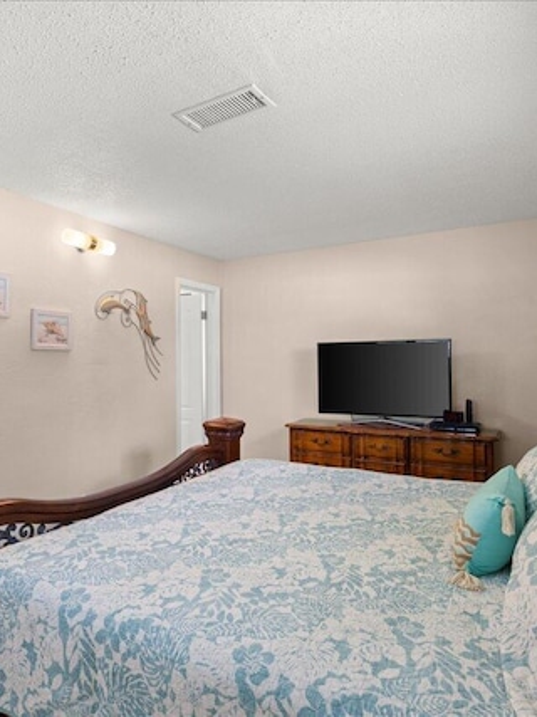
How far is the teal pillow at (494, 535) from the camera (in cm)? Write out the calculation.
Edges: (513, 466), (464, 588)
Physical size: about 35.2 cm
Apparent size = sqrt((513 - 464)^2 + (588 - 466)^2) = 131 px
Focal length: about 480 px
Distance = focal length * physical size / apparent size = 480 * 35.2 / 131 = 129.0 cm
